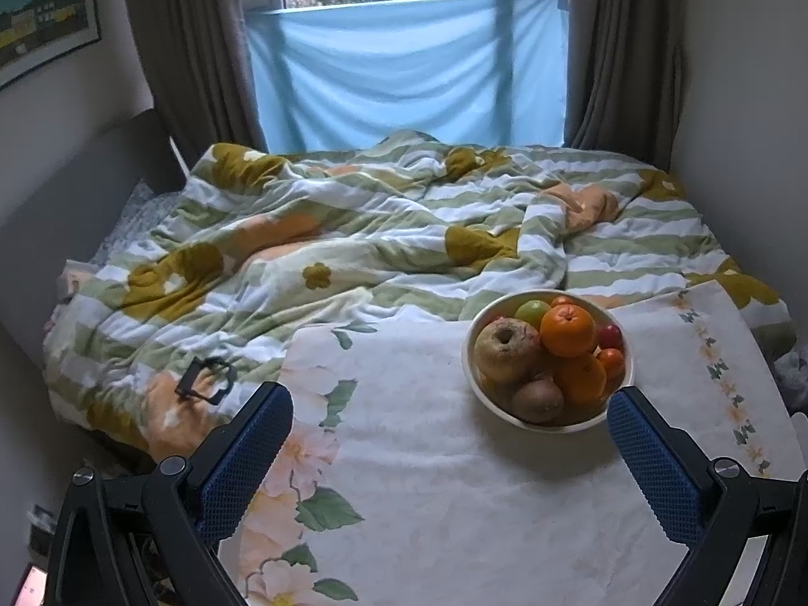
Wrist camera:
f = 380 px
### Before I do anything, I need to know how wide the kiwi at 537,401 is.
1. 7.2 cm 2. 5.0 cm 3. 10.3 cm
2

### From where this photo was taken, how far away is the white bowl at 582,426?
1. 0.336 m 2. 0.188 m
1

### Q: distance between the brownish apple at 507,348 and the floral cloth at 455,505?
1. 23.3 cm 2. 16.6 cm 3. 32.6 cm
2

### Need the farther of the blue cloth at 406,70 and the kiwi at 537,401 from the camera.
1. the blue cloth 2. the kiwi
1

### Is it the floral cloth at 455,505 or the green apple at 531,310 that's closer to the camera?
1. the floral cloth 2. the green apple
1

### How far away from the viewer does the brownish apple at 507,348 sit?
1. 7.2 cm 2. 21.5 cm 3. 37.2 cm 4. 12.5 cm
3

